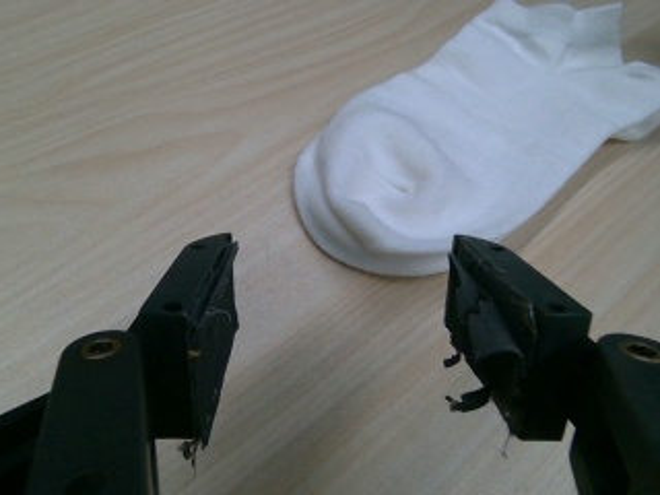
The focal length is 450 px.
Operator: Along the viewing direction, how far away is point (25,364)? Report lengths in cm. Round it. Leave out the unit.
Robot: 11
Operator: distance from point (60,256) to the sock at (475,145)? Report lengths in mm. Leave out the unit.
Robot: 151
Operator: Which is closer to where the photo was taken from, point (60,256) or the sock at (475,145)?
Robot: point (60,256)
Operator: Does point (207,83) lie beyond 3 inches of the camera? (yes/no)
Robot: Yes
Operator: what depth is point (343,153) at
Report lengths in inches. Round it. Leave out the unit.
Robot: 6
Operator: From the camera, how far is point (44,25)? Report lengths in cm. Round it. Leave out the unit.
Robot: 19
